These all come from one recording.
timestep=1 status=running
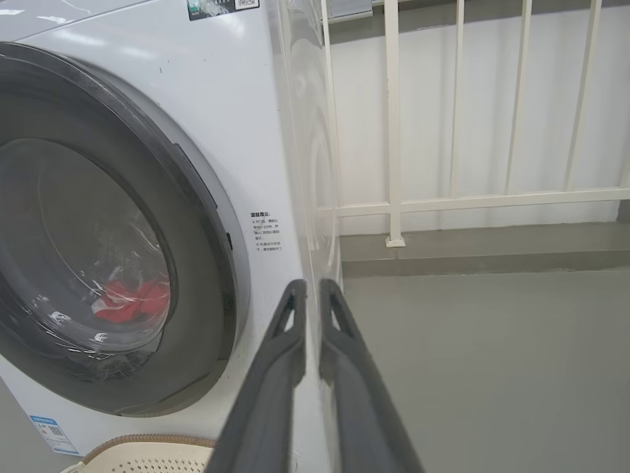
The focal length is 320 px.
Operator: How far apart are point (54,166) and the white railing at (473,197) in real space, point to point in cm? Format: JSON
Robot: {"value_cm": 120.6}
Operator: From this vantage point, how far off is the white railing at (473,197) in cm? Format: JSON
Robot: {"value_cm": 120.0}
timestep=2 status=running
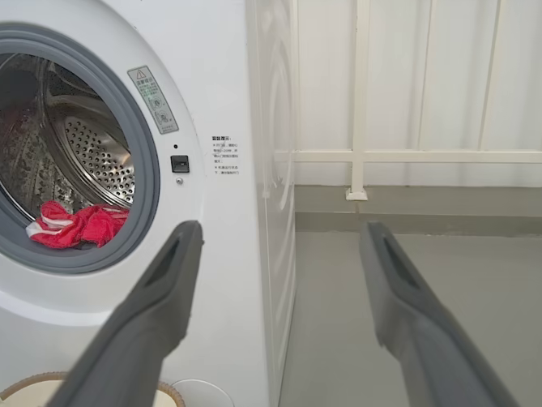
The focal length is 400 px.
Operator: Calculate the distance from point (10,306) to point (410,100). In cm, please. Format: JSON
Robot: {"value_cm": 123.2}
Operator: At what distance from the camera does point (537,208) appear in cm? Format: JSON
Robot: {"value_cm": 124.0}
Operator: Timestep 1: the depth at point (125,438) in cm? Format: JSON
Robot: {"value_cm": 49.1}
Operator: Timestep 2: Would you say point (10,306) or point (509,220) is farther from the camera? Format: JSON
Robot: {"value": "point (509,220)"}
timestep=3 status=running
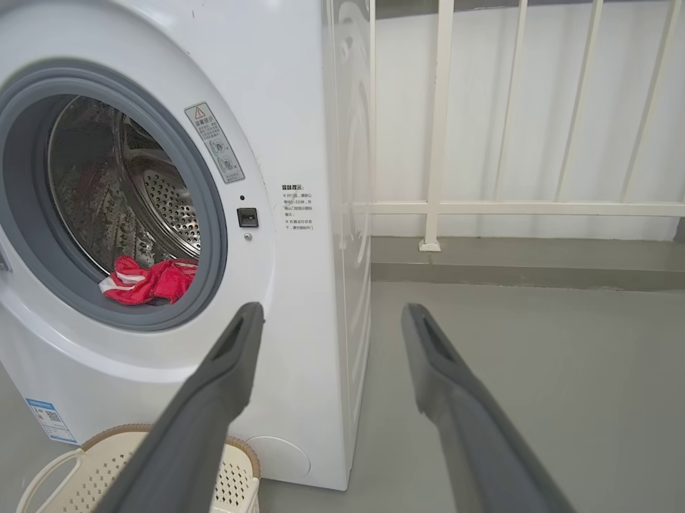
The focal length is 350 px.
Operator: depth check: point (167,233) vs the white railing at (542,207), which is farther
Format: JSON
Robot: {"value": "white railing at (542,207)"}
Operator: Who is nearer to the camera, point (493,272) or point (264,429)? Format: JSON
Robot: {"value": "point (264,429)"}
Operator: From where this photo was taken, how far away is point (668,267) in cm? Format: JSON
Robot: {"value_cm": 107.6}
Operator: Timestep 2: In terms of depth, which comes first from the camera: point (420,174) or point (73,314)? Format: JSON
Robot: {"value": "point (73,314)"}
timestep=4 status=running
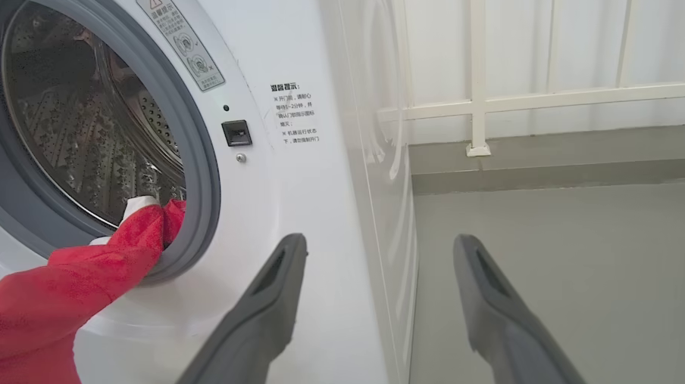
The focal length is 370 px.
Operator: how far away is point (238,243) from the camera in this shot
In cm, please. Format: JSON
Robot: {"value_cm": 37.8}
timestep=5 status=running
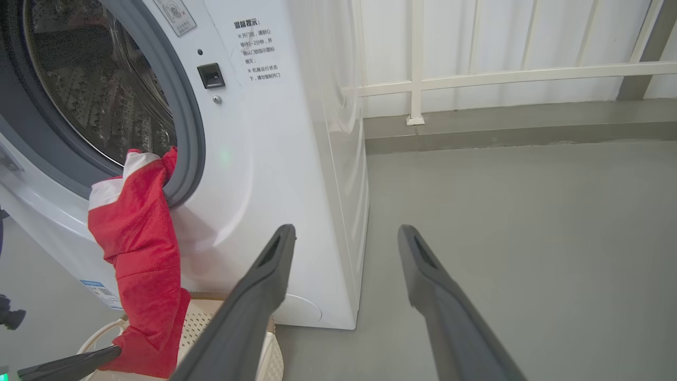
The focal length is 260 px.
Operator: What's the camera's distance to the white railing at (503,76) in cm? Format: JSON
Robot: {"value_cm": 96.0}
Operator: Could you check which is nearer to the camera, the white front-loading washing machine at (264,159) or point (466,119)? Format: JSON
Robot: {"value": "white front-loading washing machine at (264,159)"}
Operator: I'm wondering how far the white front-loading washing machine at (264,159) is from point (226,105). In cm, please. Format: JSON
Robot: {"value_cm": 6.6}
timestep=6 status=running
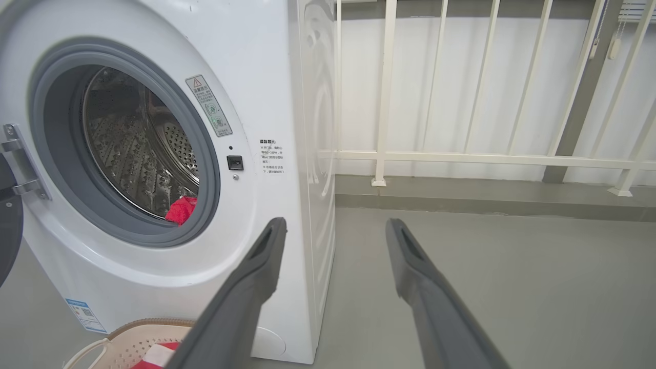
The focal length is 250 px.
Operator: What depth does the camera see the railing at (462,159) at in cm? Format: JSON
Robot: {"value_cm": 116.7}
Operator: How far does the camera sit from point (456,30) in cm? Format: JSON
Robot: {"value_cm": 103.1}
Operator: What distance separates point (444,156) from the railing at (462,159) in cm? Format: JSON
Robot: {"value_cm": 8.2}
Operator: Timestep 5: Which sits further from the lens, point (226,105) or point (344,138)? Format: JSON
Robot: {"value": "point (344,138)"}
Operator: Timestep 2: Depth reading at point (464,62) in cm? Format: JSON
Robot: {"value_cm": 126.0}
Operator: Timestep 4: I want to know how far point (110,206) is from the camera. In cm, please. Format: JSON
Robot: {"value_cm": 51.9}
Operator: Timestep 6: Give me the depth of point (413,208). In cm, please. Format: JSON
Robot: {"value_cm": 116.0}
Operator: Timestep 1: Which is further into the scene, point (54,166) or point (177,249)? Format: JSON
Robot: {"value": "point (54,166)"}
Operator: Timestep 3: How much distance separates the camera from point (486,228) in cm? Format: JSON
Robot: {"value_cm": 133.4}
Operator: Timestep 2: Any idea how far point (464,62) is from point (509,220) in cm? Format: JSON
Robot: {"value_cm": 51.4}
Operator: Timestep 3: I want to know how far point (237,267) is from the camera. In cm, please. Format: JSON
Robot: {"value_cm": 40.5}
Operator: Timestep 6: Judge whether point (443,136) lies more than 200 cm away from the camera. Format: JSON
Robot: {"value": false}
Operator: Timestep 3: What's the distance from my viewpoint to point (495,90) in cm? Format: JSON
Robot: {"value_cm": 115.3}
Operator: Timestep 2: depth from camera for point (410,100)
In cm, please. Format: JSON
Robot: {"value_cm": 132.6}
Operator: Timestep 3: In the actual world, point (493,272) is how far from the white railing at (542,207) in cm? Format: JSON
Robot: {"value_cm": 26.8}
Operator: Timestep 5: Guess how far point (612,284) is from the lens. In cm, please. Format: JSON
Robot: {"value_cm": 48.5}
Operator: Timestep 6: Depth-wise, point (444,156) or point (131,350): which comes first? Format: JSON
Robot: {"value": "point (131,350)"}
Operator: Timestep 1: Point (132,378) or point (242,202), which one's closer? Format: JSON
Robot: {"value": "point (242,202)"}
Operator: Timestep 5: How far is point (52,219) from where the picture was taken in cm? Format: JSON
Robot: {"value_cm": 41.2}
